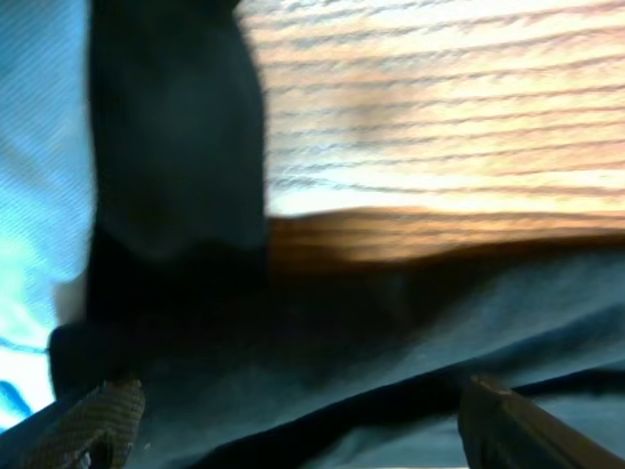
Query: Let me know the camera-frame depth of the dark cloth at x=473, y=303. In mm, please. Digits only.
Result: 141
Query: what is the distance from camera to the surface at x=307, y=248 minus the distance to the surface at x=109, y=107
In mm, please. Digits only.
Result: 45
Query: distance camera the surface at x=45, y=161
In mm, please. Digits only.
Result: 81
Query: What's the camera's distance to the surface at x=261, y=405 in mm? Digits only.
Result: 129
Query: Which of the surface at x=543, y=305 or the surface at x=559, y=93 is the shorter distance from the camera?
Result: surface at x=559, y=93
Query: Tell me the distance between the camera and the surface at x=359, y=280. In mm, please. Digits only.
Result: 141
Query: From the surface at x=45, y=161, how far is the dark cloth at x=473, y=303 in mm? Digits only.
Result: 124
